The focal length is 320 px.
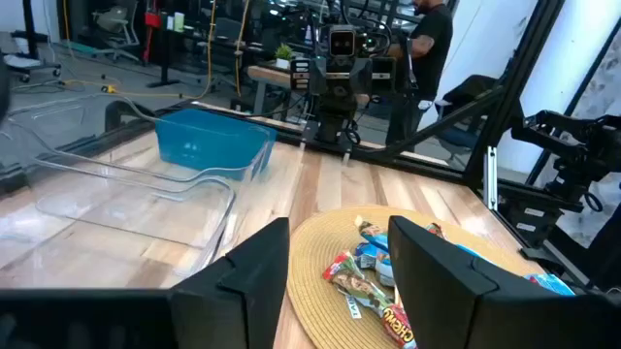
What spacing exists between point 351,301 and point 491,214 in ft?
1.477

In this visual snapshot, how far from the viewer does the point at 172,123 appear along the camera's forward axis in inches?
19.40

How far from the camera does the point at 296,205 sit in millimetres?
491

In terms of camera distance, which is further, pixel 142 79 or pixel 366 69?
pixel 142 79

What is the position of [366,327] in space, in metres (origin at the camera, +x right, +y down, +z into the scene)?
(0.052, 0.144, 0.302)

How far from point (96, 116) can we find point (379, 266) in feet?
1.904

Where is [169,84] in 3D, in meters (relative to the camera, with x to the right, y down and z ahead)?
(-1.824, -1.185, 3.977)

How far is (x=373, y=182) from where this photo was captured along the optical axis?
64.7cm

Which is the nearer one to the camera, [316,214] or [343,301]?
[343,301]

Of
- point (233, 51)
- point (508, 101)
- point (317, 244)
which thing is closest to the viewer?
point (317, 244)

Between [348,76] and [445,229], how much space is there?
0.311 metres

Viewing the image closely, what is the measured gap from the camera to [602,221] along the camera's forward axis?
212.1cm

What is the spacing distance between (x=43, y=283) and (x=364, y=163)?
0.608 meters

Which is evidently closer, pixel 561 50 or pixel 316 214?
pixel 316 214

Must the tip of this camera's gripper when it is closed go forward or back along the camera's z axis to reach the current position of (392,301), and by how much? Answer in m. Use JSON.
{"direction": "forward", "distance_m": 0.220}

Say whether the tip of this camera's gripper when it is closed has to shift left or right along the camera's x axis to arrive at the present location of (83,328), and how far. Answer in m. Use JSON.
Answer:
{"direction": "left", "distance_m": 0.035}

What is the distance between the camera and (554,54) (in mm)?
3024

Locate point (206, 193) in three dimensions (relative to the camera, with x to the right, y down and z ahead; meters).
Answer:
(-0.159, 0.023, 0.468)

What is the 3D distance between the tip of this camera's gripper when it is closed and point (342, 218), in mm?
375

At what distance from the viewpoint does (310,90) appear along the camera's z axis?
1.881ft

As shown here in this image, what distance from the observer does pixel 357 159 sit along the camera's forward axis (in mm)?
758

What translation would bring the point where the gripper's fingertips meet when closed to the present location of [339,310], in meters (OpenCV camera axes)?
(0.016, 0.114, 0.204)

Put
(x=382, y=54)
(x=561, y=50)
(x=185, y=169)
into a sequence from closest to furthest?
(x=185, y=169) < (x=382, y=54) < (x=561, y=50)

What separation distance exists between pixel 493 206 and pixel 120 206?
0.683 m

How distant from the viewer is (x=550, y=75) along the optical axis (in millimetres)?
3000

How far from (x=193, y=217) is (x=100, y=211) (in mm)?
106

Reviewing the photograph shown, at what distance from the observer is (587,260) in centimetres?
215.6
